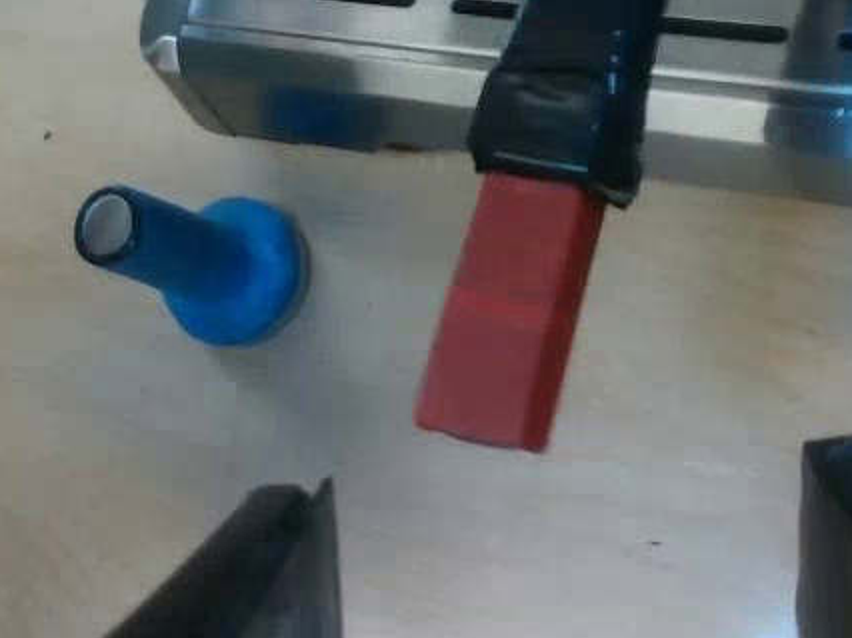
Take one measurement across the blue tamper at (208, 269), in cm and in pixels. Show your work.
Physical span ~ 7.3 cm
Endpoints: (83, 257), (304, 279)
Apparent span = sqrt((304 - 83)**2 + (279 - 257)**2) = 222 px
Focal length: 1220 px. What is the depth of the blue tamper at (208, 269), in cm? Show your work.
Depth = focal length * physical span / apparent span = 1220 * 7.3 / 222 = 40.1 cm
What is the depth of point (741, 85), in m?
0.32
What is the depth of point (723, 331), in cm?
36.3
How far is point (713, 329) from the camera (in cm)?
36.4
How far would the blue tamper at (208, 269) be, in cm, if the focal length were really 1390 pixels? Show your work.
Depth = focal length * physical span / apparent span = 1390 * 7.3 / 222 = 45.7 cm
